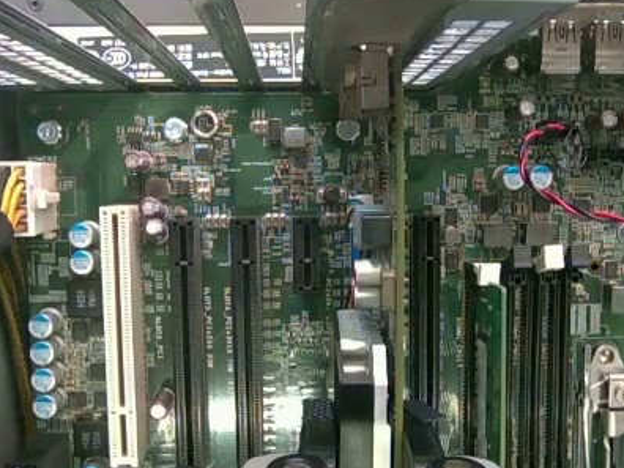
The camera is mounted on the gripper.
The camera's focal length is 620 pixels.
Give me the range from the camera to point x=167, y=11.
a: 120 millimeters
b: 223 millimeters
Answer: a: 120 millimeters
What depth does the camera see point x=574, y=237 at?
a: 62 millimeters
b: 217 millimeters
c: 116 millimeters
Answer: b: 217 millimeters
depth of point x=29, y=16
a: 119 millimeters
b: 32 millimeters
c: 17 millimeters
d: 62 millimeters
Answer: a: 119 millimeters
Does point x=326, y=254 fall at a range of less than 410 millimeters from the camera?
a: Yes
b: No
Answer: a: Yes
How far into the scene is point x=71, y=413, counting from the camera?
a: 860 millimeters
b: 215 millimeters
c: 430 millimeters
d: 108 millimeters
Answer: b: 215 millimeters
